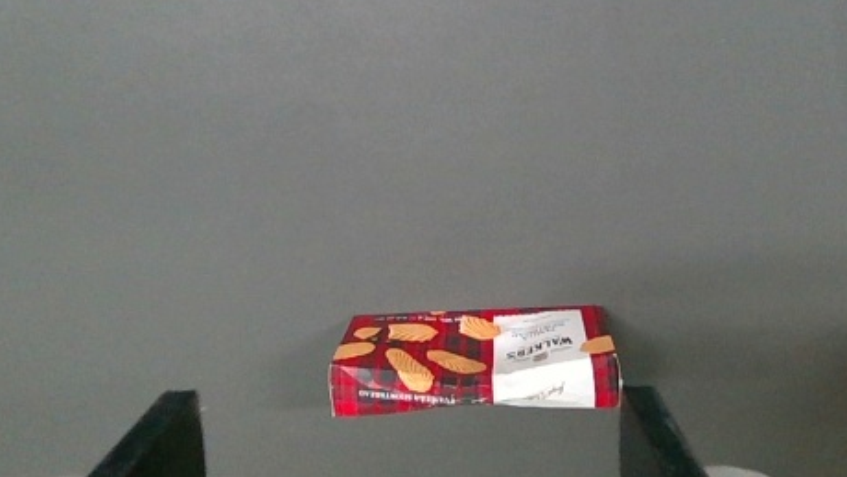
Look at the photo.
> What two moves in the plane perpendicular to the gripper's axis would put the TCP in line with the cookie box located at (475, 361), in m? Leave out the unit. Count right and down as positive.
(0.027, 0.155)
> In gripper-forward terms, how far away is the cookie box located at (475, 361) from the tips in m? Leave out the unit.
0.352
